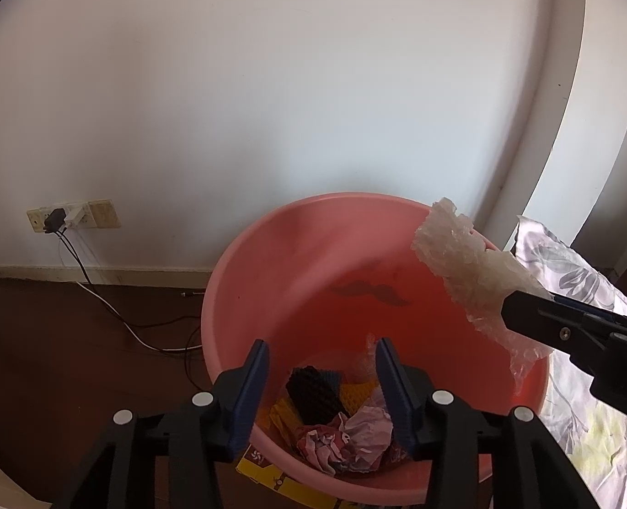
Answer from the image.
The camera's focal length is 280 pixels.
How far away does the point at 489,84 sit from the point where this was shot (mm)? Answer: around 417 mm
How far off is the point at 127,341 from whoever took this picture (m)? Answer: around 0.646 m
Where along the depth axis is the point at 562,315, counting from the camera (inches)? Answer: around 3.1 in
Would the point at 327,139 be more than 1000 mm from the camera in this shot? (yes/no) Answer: no
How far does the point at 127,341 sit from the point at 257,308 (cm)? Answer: around 68.0 cm
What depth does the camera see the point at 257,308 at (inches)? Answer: around 8.4 in
